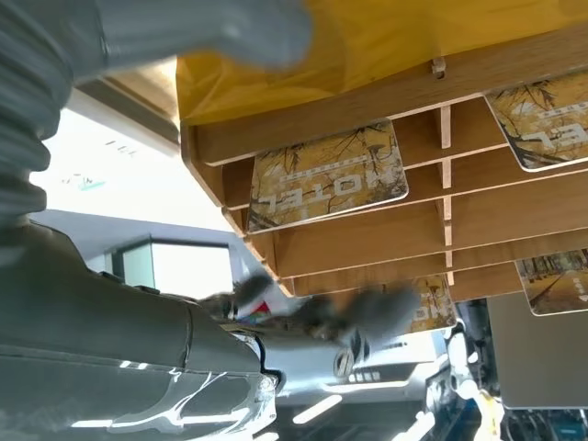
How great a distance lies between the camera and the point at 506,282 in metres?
0.261

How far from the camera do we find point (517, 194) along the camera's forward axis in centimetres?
22.1

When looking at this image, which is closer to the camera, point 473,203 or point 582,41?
point 582,41

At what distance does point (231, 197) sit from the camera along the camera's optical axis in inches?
7.43

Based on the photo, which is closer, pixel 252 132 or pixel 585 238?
pixel 252 132

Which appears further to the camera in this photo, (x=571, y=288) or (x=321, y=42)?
(x=571, y=288)

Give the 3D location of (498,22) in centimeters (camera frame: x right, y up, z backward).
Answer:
(7.1, 6.8, -13.7)

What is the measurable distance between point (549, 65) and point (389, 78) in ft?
0.174

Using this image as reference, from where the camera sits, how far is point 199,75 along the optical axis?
0.169m

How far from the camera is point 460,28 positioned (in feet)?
0.459

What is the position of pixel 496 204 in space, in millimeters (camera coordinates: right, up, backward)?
(113, 9, -223)

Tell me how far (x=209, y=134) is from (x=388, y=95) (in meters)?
0.072

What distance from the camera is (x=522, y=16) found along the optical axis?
0.441 feet

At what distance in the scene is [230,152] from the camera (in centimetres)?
16.4

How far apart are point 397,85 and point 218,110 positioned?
0.228ft

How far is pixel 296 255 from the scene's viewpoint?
0.250 metres

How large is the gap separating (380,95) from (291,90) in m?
0.034

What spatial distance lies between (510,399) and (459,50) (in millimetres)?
311

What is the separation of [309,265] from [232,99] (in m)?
0.117

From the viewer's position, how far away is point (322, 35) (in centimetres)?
15.4

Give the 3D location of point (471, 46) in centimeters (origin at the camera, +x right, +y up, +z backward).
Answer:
(6.2, 6.1, -13.9)
